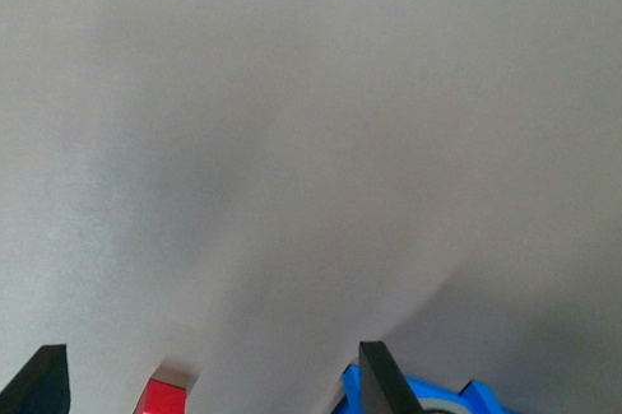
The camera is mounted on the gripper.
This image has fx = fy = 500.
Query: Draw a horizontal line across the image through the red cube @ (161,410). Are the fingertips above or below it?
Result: above
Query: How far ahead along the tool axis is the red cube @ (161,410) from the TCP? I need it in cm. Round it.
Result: 22 cm
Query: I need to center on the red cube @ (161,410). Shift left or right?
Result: left
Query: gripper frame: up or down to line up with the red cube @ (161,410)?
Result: down
